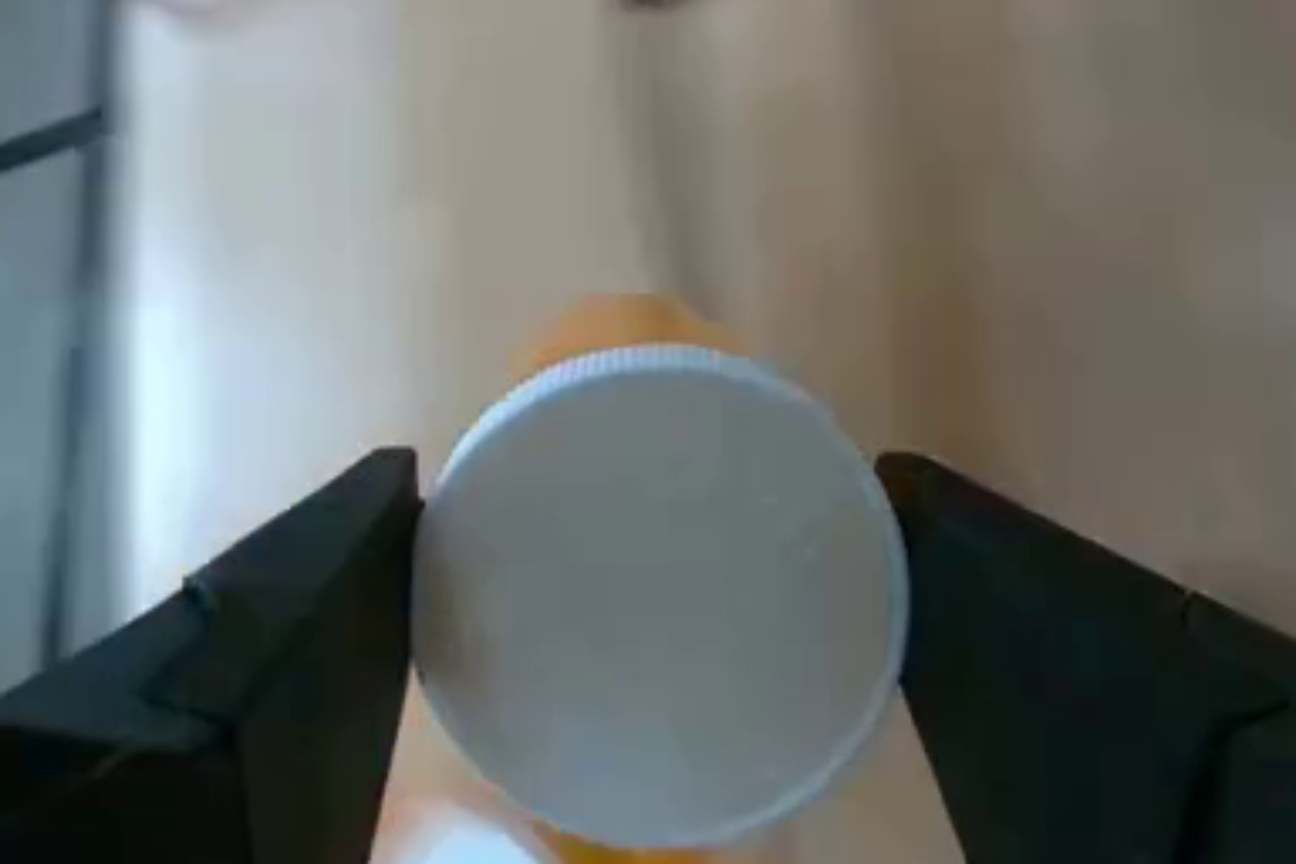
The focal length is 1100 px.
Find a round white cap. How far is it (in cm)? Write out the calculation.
Location: (656, 588)
Opposite edges: (459, 439), (838, 775)
Span in the image = sqrt((838 - 459)^2 + (775 - 439)^2) = 506 px
Actual span: about 4.6 cm
Depth = focal length * actual span / span in the image = 1100 * 4.6 / 506 = 10.0 cm
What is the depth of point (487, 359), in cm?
29.4
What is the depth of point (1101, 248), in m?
0.363
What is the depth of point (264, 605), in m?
0.071
